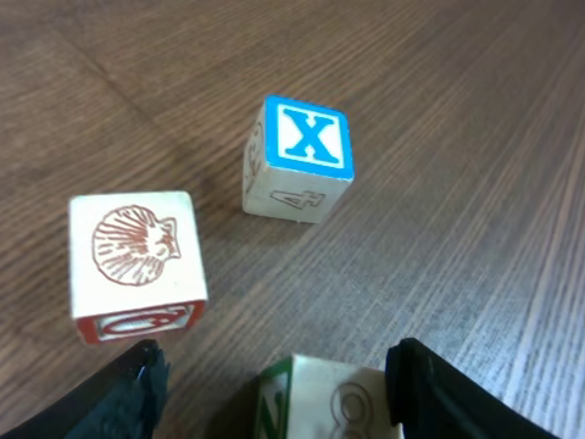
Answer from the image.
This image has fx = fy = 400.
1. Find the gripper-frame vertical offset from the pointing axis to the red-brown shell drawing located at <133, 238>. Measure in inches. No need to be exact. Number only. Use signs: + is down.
-1
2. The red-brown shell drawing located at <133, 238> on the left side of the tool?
Yes.
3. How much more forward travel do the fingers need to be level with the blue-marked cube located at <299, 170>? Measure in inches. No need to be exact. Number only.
2
